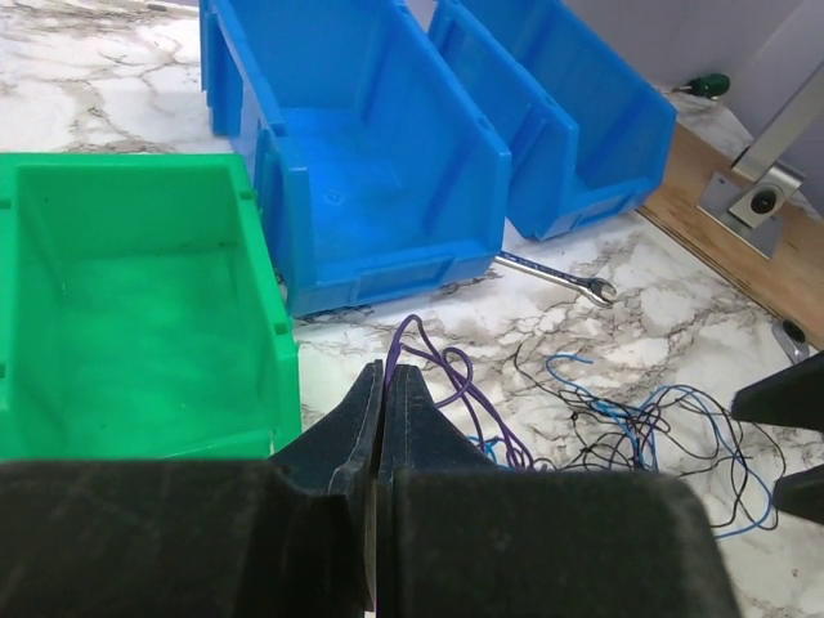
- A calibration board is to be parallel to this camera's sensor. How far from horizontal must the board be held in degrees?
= 38
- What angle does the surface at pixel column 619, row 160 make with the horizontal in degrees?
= 90
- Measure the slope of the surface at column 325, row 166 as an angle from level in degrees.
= 1
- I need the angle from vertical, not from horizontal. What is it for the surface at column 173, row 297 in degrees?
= 90
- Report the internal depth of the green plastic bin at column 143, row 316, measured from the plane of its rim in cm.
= 7.6
